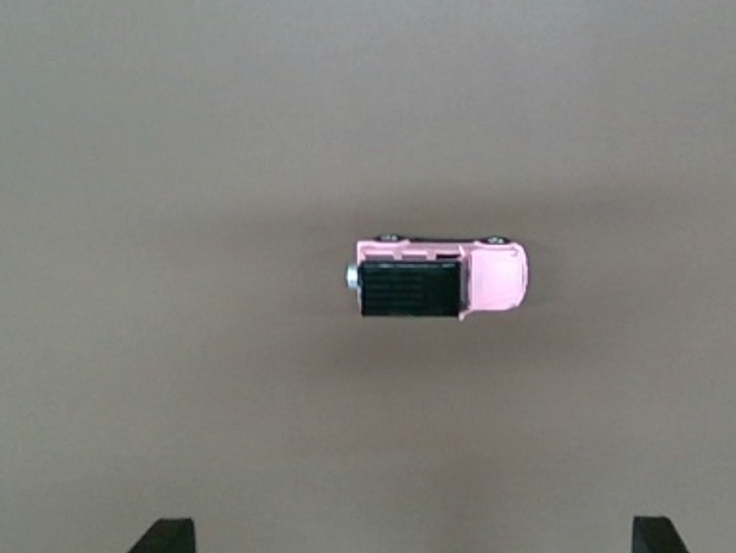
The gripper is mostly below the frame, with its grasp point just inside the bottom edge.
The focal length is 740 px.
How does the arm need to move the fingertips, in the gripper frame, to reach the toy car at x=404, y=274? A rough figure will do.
left: 3 centimeters / up: 2 centimeters / forward: 36 centimeters
